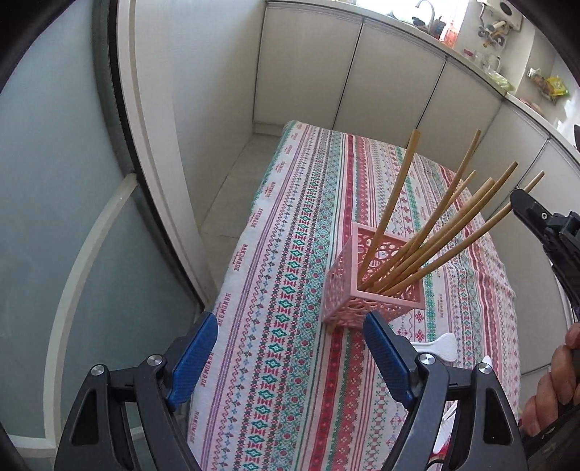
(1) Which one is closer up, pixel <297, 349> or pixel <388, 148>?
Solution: pixel <297, 349>
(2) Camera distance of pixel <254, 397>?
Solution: about 19.8 cm
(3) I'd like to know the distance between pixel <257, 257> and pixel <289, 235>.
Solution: about 5.9 cm
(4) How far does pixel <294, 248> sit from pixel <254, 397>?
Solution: about 19.6 cm
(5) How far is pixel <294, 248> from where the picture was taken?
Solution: about 30.6 cm
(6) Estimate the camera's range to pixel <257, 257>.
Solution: about 29.0 cm
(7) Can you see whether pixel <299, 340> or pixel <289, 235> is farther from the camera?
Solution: pixel <289, 235>
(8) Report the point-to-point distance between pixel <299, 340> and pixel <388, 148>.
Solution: about 57.7 cm
